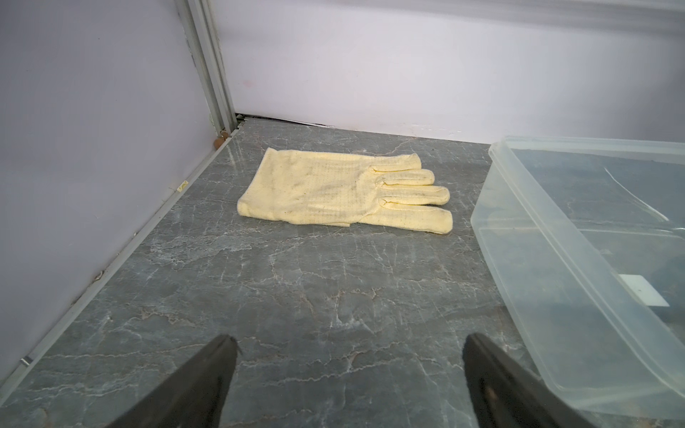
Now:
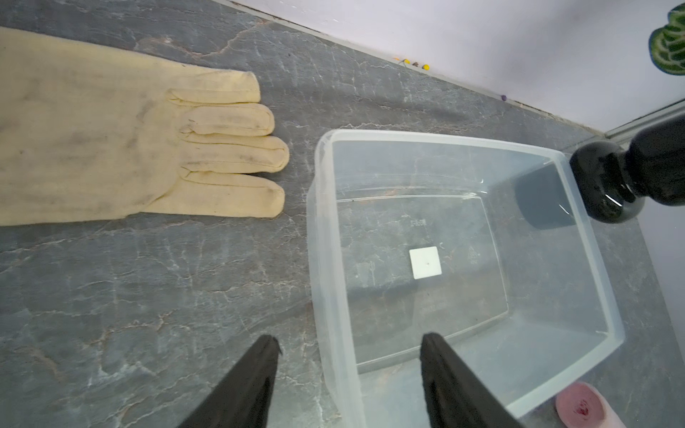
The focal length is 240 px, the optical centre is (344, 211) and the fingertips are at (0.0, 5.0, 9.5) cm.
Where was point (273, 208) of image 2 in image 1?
[447, 224]
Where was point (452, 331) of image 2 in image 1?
out of view
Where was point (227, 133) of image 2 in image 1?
[405, 183]
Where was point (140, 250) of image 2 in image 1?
[357, 245]
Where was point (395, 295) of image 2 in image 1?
[608, 319]
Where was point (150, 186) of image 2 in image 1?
[364, 207]
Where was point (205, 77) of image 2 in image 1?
[388, 159]
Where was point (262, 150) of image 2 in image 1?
[429, 191]
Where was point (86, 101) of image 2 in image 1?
[330, 174]
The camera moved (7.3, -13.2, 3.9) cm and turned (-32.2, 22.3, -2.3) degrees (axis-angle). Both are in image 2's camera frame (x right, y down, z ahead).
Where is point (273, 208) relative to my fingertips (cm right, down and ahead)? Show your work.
Match in image 1: (447, 224)
Lens distortion: small
Corrected for the turn = (447, 224) rotated by (32.2, -22.3, 2.3) degrees = (354, 84)
Parallax in y = 84 − 208 = -124 px
Pixels from centre = 84 − 211 = -127 px
Depth = (focal length × move down − pixels from centre × move ahead) / parallax = (240 × (-13.2) − (-127) × 3.9) / (-124) = (-3168 − (-495.3)) / (-124) = -2672.7 / (-124) = 21.6 cm
Right of the camera = (x − centre x) × depth / focal length = (273 − 344) × 21.6 / 240 = -6.4 cm
Down from the camera = (y − centre y) × depth / focal length = (208 − 211) × 21.6 / 240 = -0.3 cm
From the fingertips = (right, down, depth) − fingertips = (-6.4, -0.3, 21.6) − (0.0, 5.0, 9.5) = (-6.4, -5.3, 12.1) cm
Between the fingers? no
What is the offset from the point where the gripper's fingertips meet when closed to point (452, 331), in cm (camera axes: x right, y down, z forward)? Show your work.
Match in image 1: out of view, so can't triangulate
Depth by eye ≈ 26.8 cm
Right of the camera ≈ 12.1 cm
Down from the camera ≈ 12.6 cm
From the fingertips = (right, down, depth) − fingertips = (12.1, 12.6, 26.8) − (0.0, 5.0, 9.5) = (12.1, 7.6, 17.3) cm
Between the fingers? no
